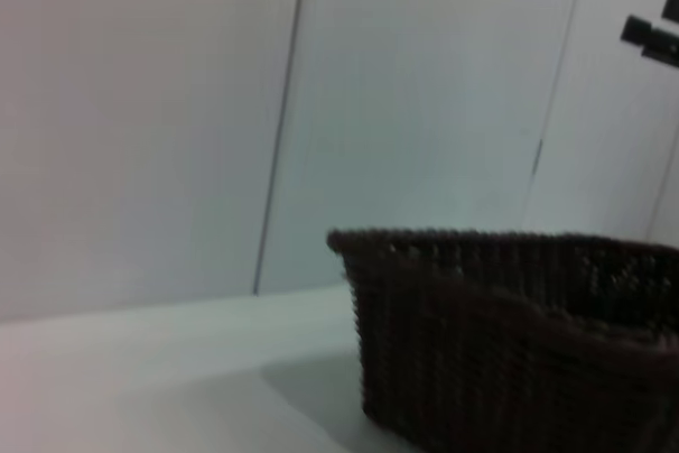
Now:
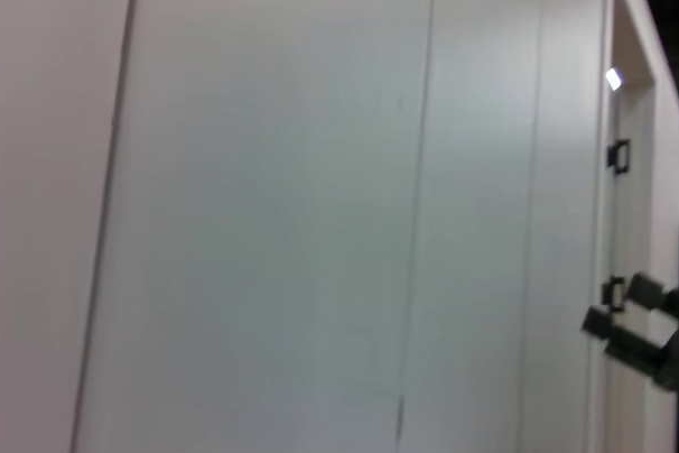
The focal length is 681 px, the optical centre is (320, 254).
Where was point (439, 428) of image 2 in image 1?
[581, 151]
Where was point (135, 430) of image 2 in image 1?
[327, 104]
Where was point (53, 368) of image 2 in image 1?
[274, 49]
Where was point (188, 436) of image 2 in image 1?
[364, 116]
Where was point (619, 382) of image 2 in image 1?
out of view
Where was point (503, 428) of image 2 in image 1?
[650, 164]
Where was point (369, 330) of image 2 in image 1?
[523, 52]
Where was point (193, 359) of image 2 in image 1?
[370, 57]
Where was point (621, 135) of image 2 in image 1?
out of view
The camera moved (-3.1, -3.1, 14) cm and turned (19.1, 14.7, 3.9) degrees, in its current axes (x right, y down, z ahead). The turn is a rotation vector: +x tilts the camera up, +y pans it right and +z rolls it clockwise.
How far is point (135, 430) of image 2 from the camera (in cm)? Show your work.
Match in image 1: (327, 104)
Lens distortion: small
Without the rotation = (327, 104) rotated by (-19.1, -14.7, -3.9) degrees = (146, 340)
Shift in y = 340 - 430 = -90 px
Pixels from centre = 340 - 254 = 86 px
Depth = (focal length × move down - pixels from centre × move ahead) / shift = (681 × (-3.1) - 86 × 14) / (-90) = (-2111.1 - 1204) / (-90) = -3315.1 / (-90) = 36.8 cm
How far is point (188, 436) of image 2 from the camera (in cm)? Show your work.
Match in image 1: (364, 116)
Lens distortion: small
Without the rotation = (364, 116) rotated by (-19.1, -14.7, -3.9) degrees = (185, 350)
Shift in y = 350 - 436 = -86 px
Pixels from centre = 350 - 254 = 96 px
Depth = (focal length × move down - pixels from centre × move ahead) / shift = (681 × (-3.1) - 96 × 14) / (-86) = (-2111.1 - 1344) / (-86) = -3455.1 / (-86) = 40.2 cm
